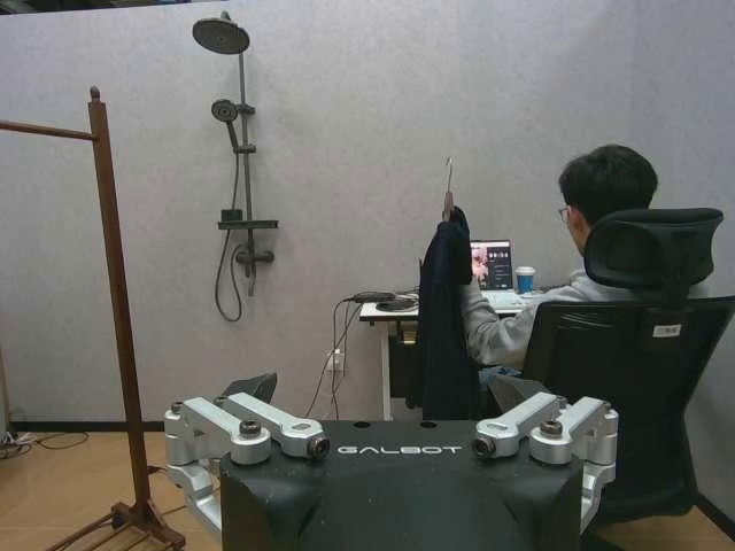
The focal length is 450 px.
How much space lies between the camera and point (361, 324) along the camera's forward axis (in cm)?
230.5

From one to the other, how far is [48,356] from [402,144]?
2236 mm

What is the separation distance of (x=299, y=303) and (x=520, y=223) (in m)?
1.181

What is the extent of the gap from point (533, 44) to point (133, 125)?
1998 mm

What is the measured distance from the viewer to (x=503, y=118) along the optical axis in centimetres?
214.3

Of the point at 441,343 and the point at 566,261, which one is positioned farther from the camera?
the point at 566,261

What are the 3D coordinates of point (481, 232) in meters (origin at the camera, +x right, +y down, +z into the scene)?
(0.588, -0.228, 2.219)

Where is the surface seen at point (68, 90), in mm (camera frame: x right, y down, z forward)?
(-1500, -963, 2271)

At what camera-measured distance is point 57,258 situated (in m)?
2.393

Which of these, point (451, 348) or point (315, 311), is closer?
point (451, 348)

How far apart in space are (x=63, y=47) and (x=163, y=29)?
53.0 centimetres

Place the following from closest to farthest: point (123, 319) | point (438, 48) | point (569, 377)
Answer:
point (569, 377)
point (123, 319)
point (438, 48)

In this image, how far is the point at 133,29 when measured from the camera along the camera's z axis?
2208 mm

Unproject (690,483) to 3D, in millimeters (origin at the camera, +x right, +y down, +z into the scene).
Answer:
(816, 511, 1109)

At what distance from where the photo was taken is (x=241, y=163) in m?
2.252

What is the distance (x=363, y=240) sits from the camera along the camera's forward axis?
2266mm

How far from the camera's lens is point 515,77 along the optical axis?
2114mm

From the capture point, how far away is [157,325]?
239.8 cm

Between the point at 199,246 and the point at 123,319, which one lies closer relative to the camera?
the point at 123,319

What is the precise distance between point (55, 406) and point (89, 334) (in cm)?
48.2

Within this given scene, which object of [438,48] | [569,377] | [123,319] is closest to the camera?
[569,377]

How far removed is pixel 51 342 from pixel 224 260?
3.637 feet

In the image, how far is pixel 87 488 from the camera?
6.425 ft
